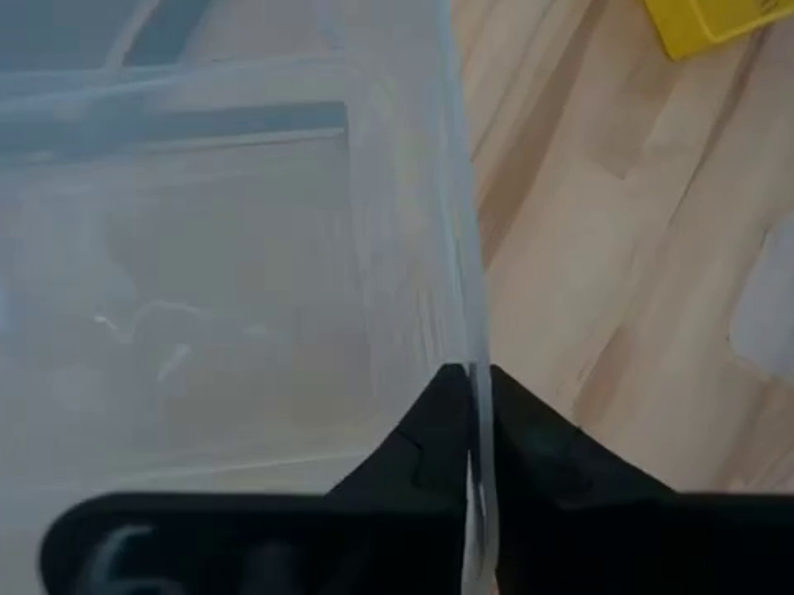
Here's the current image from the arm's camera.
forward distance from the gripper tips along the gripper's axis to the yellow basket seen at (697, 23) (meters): 0.331
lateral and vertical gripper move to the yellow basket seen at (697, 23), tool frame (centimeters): right by 18.3, up by 11.4
